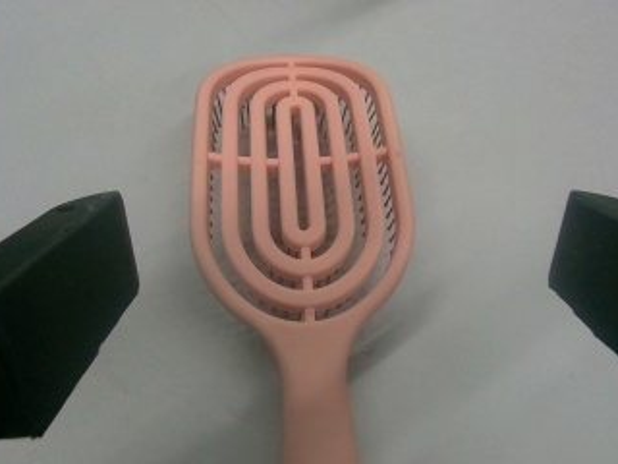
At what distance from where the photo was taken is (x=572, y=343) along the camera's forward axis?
0.157 meters

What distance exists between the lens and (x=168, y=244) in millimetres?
171

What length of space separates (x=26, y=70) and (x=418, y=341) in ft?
0.724

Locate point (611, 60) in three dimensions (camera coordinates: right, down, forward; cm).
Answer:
(16.4, -9.3, 22.0)

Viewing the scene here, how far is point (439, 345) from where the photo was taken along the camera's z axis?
156 mm

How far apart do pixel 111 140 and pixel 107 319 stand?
5.46 inches

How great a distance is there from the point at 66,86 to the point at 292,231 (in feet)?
0.474

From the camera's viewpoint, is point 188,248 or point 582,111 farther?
point 582,111

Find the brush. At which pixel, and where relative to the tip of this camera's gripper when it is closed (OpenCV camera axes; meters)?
(304, 194), offset (-0.010, -0.009, 0.047)

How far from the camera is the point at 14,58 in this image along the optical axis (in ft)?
0.688

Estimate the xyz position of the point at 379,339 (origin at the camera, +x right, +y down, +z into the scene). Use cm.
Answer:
(2.7, 4.0, 15.7)

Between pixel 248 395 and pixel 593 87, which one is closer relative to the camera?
pixel 248 395

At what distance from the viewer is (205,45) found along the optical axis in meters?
0.217

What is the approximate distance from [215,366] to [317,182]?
75 mm

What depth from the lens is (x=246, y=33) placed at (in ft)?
0.727

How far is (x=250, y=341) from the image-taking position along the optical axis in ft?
0.511

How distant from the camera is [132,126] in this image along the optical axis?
195mm

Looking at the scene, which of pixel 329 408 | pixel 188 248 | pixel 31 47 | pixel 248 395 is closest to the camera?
pixel 329 408
